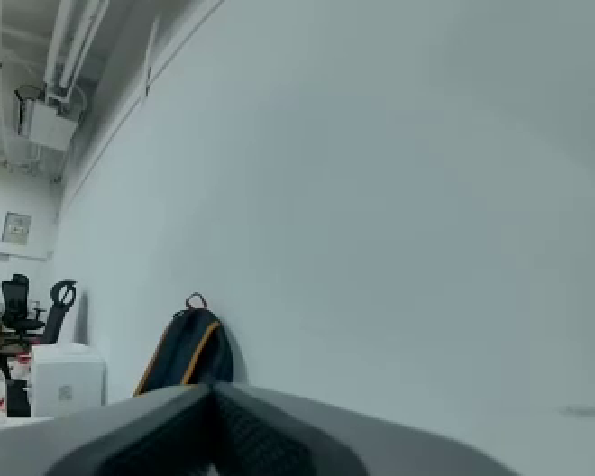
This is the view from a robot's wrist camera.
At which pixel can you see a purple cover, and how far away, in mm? purple cover not visible
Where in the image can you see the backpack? (186, 347)
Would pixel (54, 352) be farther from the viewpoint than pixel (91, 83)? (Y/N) N
